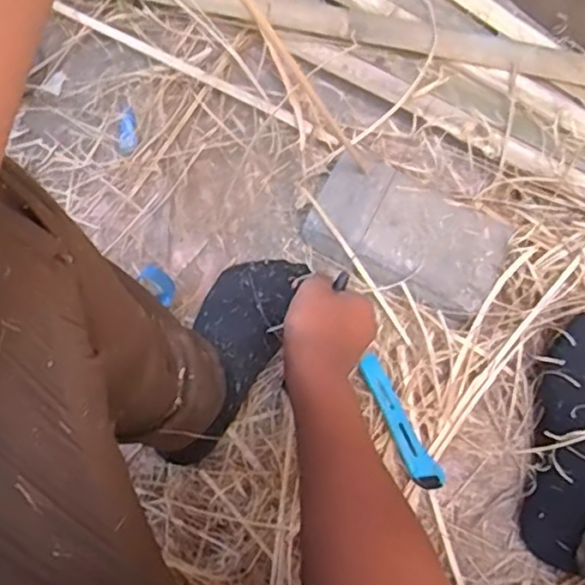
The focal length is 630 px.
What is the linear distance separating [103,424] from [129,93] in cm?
54.5

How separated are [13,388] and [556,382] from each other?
52.1 cm

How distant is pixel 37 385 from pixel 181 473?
1.352 feet

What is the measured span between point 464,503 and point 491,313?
201 mm

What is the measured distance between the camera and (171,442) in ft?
1.84

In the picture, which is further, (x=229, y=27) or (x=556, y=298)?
(x=229, y=27)

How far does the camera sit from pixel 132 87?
74.6 cm

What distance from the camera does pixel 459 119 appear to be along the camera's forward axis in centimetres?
70.6

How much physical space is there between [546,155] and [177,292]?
1.412 ft

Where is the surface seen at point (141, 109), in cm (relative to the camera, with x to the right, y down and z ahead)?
(-17.7, -21.6, 74.0)

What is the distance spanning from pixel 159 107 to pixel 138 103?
0.03 metres

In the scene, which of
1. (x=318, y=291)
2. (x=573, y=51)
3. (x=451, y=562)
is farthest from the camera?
(x=573, y=51)

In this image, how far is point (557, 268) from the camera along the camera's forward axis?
0.66 meters

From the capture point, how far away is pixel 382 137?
0.73m

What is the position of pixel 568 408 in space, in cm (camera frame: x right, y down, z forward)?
(26.4, 11.1, 60.0)

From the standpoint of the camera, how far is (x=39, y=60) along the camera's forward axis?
73.3cm

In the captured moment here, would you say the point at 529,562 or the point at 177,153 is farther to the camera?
the point at 177,153

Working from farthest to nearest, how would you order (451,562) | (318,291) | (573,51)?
(573,51) > (451,562) > (318,291)

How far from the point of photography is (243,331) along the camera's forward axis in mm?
631

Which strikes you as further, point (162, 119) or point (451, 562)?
point (162, 119)

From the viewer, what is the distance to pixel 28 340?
0.846ft

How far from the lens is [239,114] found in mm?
748

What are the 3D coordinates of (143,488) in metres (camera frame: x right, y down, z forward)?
(-0.151, 0.199, 0.637)
